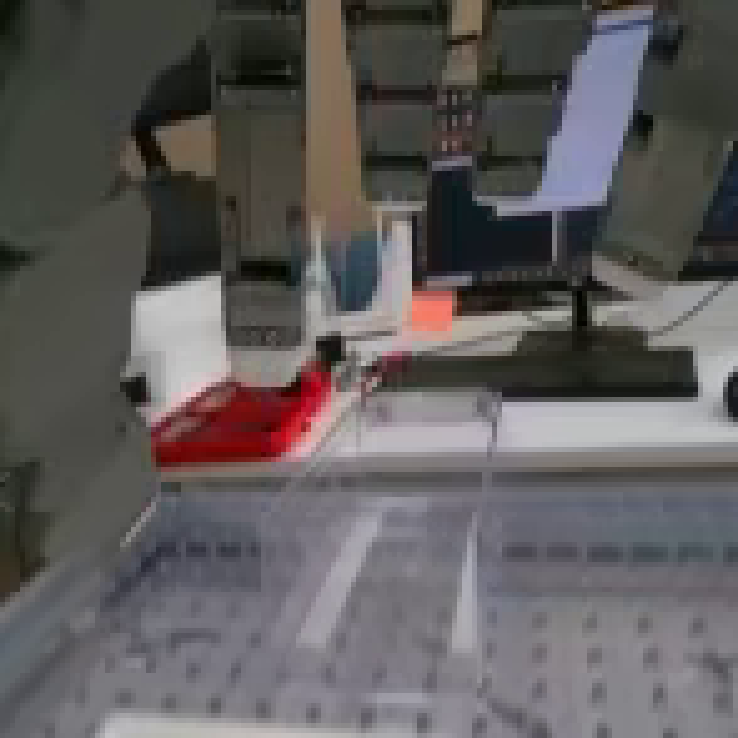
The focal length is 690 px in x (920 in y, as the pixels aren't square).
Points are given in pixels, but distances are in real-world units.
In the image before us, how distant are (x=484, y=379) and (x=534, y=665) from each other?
0.669m

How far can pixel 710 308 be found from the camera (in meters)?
1.261

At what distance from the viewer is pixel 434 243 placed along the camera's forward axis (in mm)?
1167

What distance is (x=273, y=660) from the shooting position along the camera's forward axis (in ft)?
1.146

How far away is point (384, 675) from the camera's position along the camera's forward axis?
0.328 meters

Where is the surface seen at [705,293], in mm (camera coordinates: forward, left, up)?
(1320, -633, 106)

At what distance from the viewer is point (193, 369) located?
121.3 cm

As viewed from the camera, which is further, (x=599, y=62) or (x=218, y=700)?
(x=599, y=62)

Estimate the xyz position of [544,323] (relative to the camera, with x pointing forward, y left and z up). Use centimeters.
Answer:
(126.8, -31.8, 6.0)

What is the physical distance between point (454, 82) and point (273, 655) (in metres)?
0.939

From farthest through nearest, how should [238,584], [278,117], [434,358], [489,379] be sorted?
[434,358], [489,379], [238,584], [278,117]

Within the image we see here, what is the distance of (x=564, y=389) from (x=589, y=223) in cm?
26.1

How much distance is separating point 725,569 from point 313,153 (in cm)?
265.7

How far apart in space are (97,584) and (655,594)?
0.339 meters

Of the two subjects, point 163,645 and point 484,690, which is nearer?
point 484,690

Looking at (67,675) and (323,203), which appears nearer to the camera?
(67,675)

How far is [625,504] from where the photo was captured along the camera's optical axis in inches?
17.50

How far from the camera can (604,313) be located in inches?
51.37

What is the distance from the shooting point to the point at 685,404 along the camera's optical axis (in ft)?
2.769

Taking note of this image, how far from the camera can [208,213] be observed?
134.5 centimetres

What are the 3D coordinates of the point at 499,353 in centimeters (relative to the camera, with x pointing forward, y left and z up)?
(109.8, -20.5, 1.7)

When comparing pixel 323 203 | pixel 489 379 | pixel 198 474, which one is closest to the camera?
pixel 198 474

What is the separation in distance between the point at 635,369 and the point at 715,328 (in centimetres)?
30.0
